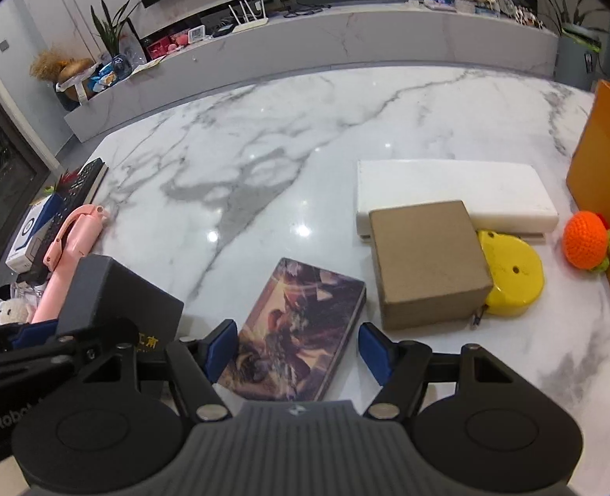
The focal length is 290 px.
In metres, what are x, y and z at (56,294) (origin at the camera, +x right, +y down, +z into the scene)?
(-0.268, 0.047, 0.227)

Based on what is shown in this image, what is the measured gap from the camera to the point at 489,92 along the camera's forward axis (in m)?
0.302

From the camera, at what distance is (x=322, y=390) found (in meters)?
0.132

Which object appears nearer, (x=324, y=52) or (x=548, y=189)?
(x=548, y=189)

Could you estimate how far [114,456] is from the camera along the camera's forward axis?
3.5cm

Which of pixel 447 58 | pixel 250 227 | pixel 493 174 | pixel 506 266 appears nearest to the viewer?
pixel 506 266

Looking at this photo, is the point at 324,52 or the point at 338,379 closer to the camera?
the point at 338,379

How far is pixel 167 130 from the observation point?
0.404 m

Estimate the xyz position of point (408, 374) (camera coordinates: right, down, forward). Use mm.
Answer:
(29, 35, 73)

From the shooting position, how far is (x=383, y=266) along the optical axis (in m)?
0.142

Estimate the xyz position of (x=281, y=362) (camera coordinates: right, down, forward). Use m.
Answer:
(-0.012, 0.059, 0.144)

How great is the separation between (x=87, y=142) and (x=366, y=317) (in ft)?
8.729

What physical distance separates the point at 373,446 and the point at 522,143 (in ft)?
1.083

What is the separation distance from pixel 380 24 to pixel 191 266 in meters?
1.569

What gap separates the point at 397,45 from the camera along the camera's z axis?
1.236m

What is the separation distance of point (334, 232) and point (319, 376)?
0.370ft

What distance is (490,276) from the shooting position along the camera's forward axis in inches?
4.91

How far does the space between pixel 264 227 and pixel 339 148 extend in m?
0.111

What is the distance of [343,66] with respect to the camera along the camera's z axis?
1.366m

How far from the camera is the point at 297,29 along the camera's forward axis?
123.3cm

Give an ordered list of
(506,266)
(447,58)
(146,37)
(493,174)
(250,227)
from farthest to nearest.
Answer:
1. (146,37)
2. (447,58)
3. (250,227)
4. (493,174)
5. (506,266)

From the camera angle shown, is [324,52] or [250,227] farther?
[324,52]

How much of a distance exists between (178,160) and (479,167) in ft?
1.080
